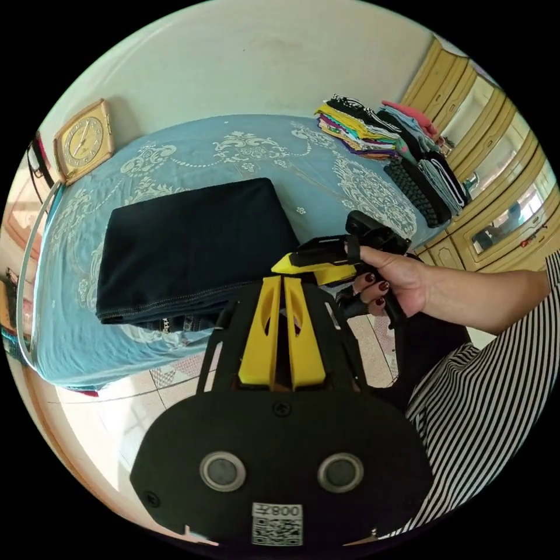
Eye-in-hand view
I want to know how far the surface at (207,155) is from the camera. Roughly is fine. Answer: 0.57m
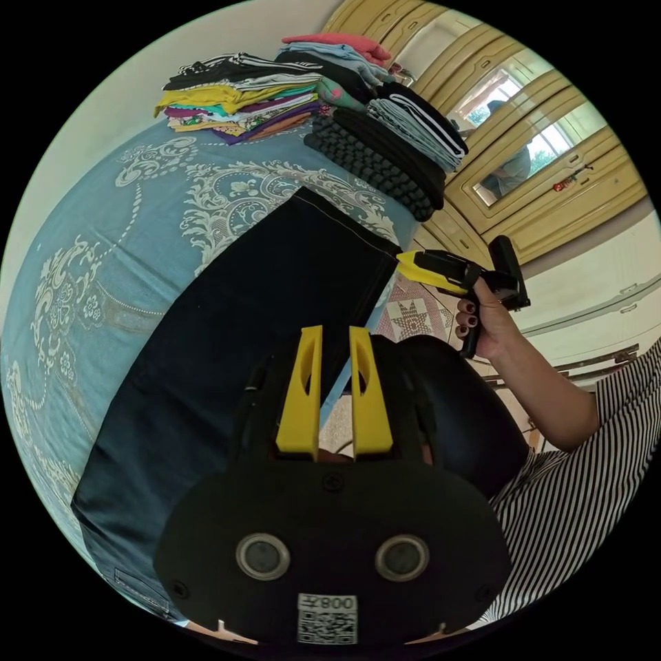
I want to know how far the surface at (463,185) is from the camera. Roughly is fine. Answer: 1.03m
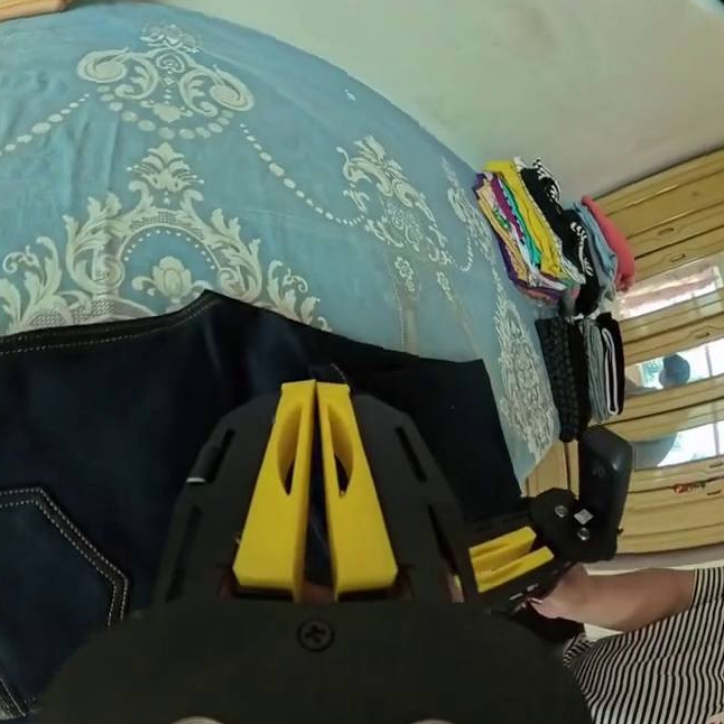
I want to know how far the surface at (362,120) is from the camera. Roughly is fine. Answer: 0.78m
